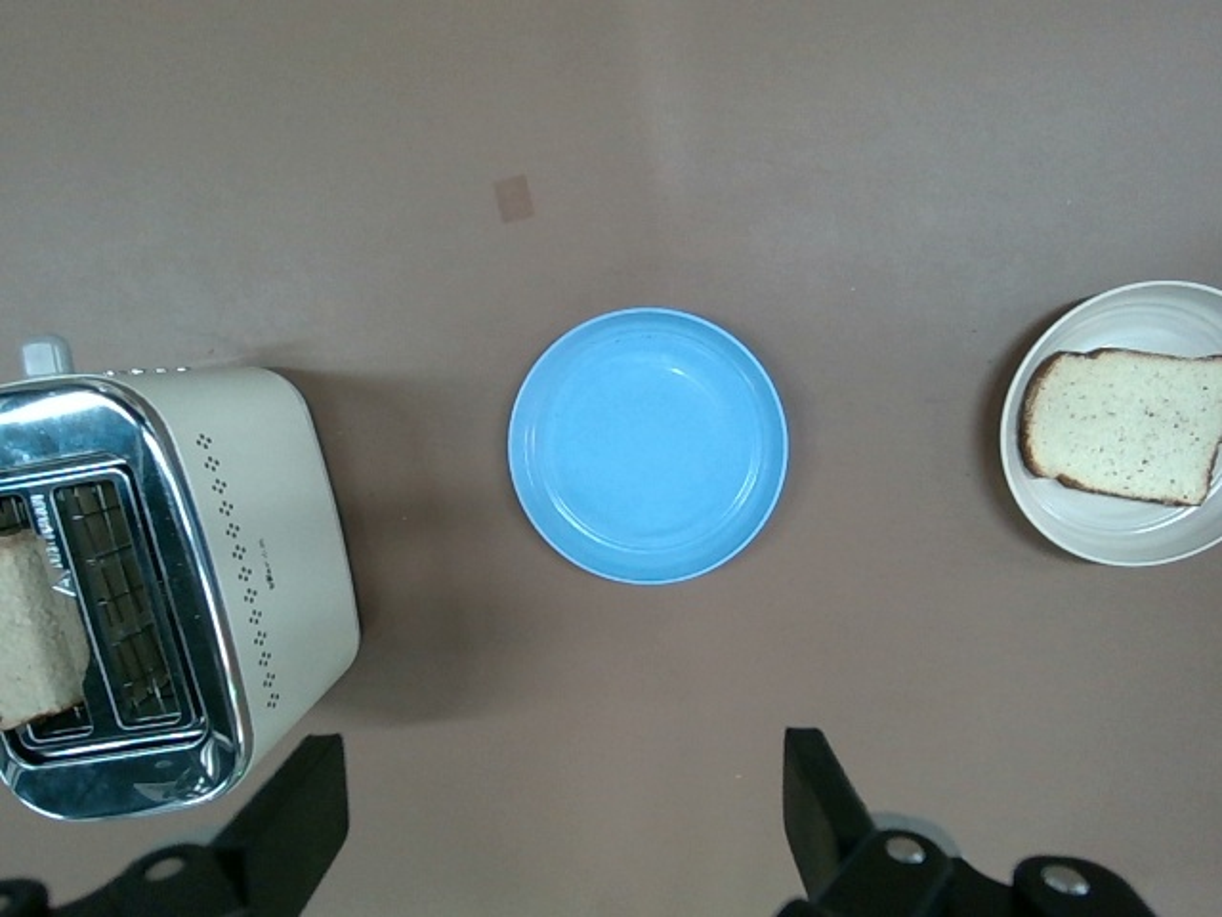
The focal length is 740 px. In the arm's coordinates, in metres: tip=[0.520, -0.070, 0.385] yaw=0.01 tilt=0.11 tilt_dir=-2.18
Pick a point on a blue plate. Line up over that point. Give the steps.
Blue plate: pixel (646, 425)
Where the gripper would land: (637, 456)
Gap right in the picture ≈ 0.007 m
Gap up in the picture ≈ 0.023 m
Picture right, in the arm's axes = (cos(yaw), sin(yaw)) = (cos(0.01), sin(0.01)) = (1.000, 0.010)
Picture up, in the arm's axes = (-sin(yaw), cos(yaw)) = (-0.010, 1.000)
Move = gap right × picture right + gap up × picture up = 0.007 × (1.000, 0.010) + 0.023 × (-0.010, 1.000) = (0.007, 0.023) m
New position = tip + move = (0.520, -0.070) + (0.007, 0.023) = (0.527, -0.047) m
Length of the move = √(0.007² + 0.023²) = 0.024 m
Lined up to begin with (within 0.02 m)? 0.024 ≥ 0.02, so no
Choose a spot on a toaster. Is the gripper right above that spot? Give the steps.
Toaster: pixel (172, 488)
Where the gripper would land: (637, 456)
Gap right in the picture ≈ -0.238 m
Gap up in the picture ≈ 0.014 m (as if seen from straight overhead; perspective puts the point's pixel below the landing spot)
Picture right, in the arm's axes = (cos(yaw), sin(yaw)) = (cos(0.01), sin(0.01)) = (1.000, 0.010)
Picture up, in the arm's axes = (-sin(yaw), cos(yaw)) = (-0.010, 1.000)
Move = gap right × picture right + gap up × picture up = -0.238 × (1.000, 0.010) + 0.014 × (-0.010, 1.000) = (-0.238, 0.012) m
New position = tip + move = (0.520, -0.070) + (-0.238, 0.012) = (0.282, -0.058) m
Length of the move = √((-0.238)² + 0.012²) = 0.238 m
Lined up (within 0.02 m)? 0.238 ≥ 0.02, so no
